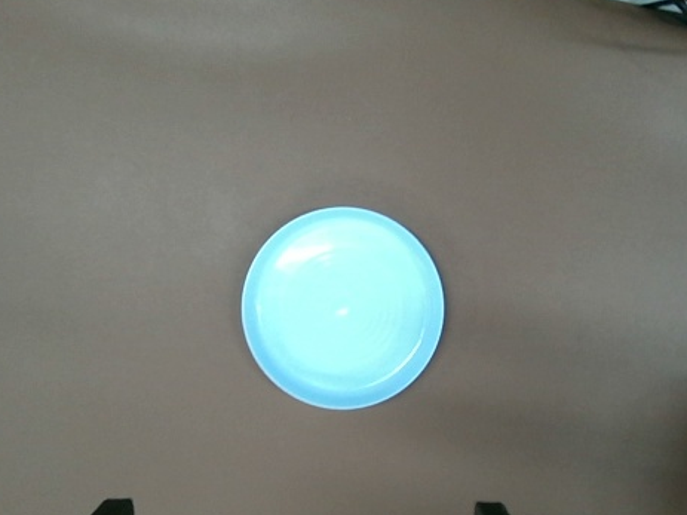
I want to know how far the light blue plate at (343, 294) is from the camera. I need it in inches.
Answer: Roughly 21.2 inches
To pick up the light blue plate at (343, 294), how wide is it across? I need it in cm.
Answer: Roughly 18.5 centimeters
